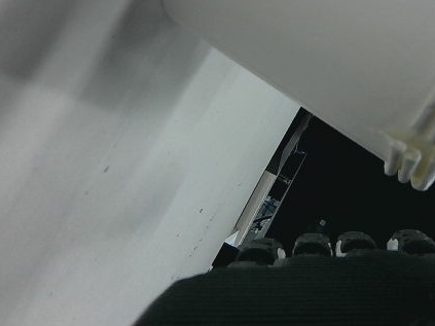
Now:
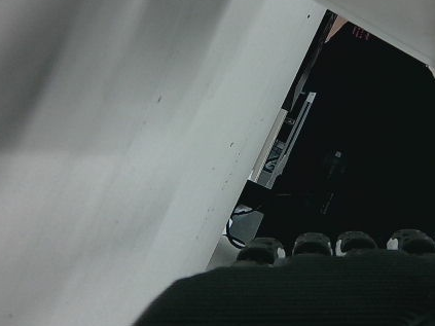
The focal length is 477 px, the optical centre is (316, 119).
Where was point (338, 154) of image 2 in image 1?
[323, 222]
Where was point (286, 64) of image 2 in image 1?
[268, 130]
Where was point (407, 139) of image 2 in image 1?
[394, 212]
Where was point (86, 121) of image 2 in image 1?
[11, 194]
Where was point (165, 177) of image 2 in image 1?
[115, 246]
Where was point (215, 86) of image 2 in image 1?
[179, 155]
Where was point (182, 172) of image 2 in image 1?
[138, 240]
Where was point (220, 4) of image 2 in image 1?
[184, 76]
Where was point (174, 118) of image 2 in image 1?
[126, 187]
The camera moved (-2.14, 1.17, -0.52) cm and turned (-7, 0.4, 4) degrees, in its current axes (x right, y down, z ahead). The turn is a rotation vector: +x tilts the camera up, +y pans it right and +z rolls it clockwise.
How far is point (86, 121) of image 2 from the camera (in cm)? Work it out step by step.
Same point in image 1: (11, 194)
Lens distortion: small
Without the rotation = (11, 194) rotated by (7, -0.4, -4) degrees = (15, 156)
Parallax in x = 15 − 86 = -71 px
Pixels from centre = 15 − 316 = -301 px
Depth = (focal length × move right − pixels from centre × move ahead) / parallax = (477 × (-2.14) − (-301) × (-0.52)) / (-71) = (-1020.78 − 156.52) / (-71) = -1177.3 / (-71) = 16.6 cm
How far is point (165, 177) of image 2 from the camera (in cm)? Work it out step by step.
Same point in image 1: (115, 246)
Lens distortion: small
Without the rotation = (115, 246) rotated by (7, -0.4, -4) degrees = (124, 199)
Parallax in x = 124 − 165 = -41 px
Pixels from centre = 124 − 316 = -192 px
Depth = (focal length × move right − pixels from centre × move ahead) / parallax = (477 × (-2.14) − (-192) × (-0.52)) / (-41) = (-1020.78 − 99.84) / (-41) = -1120.62 / (-41) = 27.3 cm
